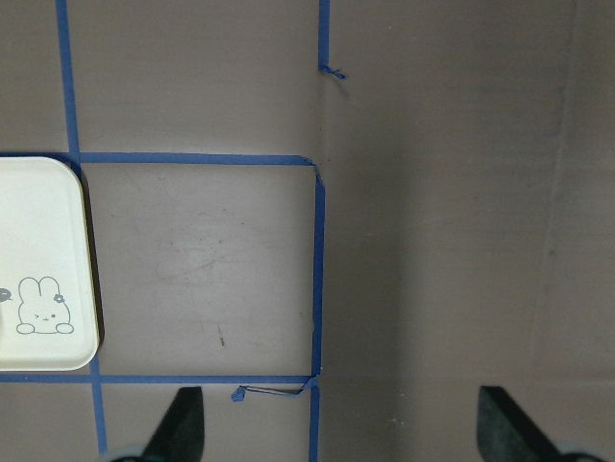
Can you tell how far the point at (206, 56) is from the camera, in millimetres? About 422 millimetres
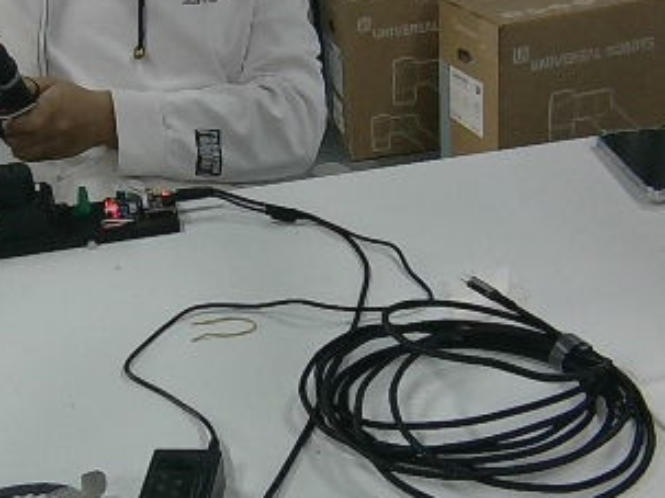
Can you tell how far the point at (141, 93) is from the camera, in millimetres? About 1225 millimetres
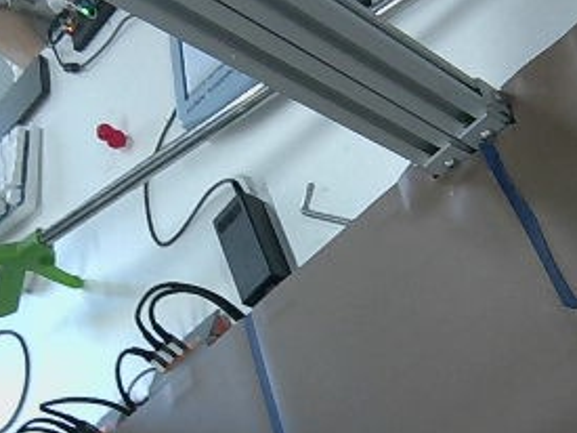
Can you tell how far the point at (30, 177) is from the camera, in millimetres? About 1267 millimetres
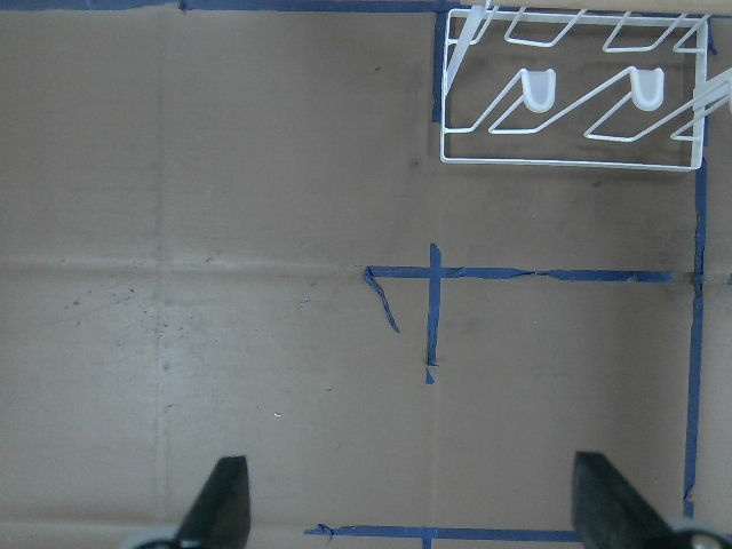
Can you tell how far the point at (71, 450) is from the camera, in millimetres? About 493 millimetres
